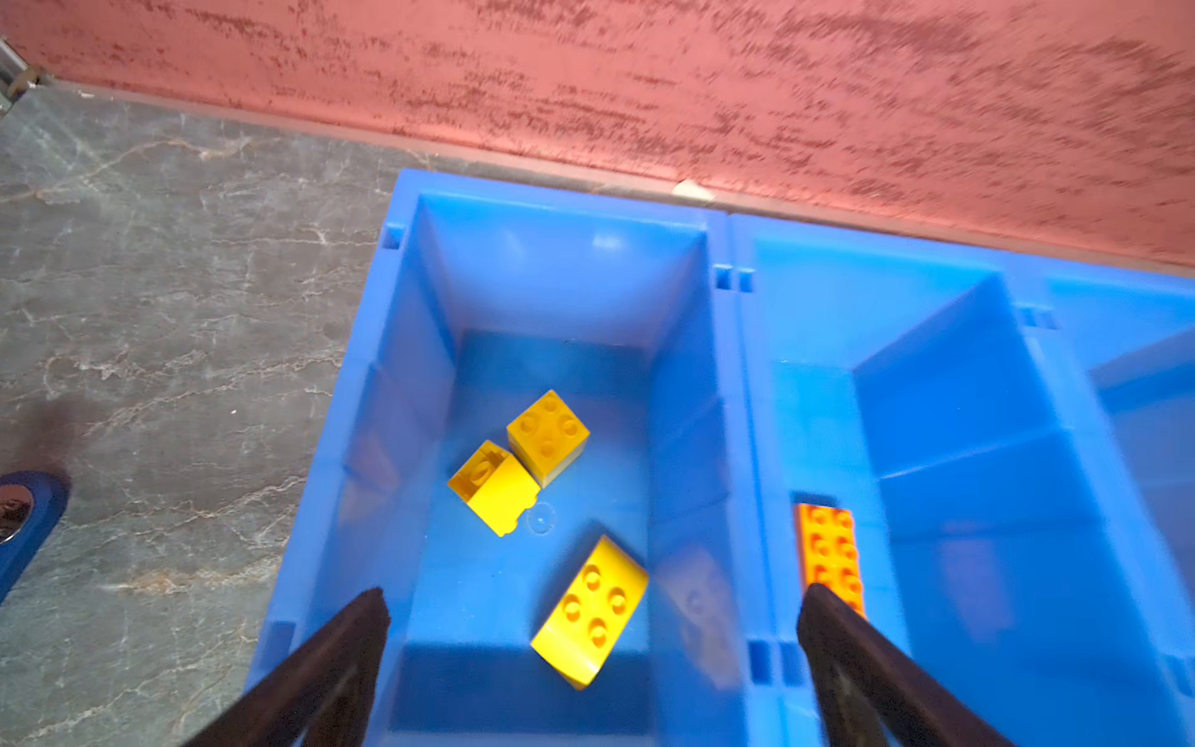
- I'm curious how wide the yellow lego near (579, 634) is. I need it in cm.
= 3.2
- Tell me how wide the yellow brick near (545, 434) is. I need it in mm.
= 35
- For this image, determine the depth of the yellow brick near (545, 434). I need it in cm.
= 22.0
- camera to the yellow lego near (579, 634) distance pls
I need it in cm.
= 20.3
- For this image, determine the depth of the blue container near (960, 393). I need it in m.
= 0.224
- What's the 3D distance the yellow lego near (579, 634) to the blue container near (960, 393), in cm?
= 23.1
